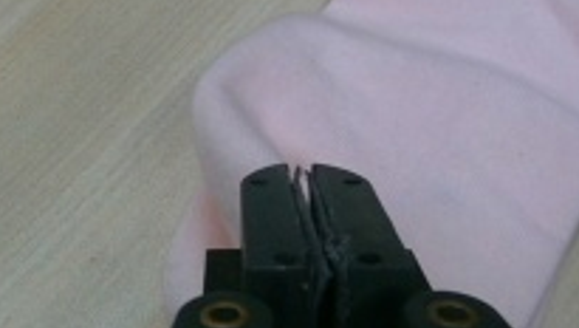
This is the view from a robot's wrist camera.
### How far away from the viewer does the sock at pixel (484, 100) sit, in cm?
14.9 cm

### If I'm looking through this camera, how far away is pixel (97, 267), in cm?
14.1 cm

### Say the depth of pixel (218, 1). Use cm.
17.1 cm

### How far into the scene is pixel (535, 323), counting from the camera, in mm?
140 mm

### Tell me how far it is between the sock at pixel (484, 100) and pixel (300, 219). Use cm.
7.7 cm

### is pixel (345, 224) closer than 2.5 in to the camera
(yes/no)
no

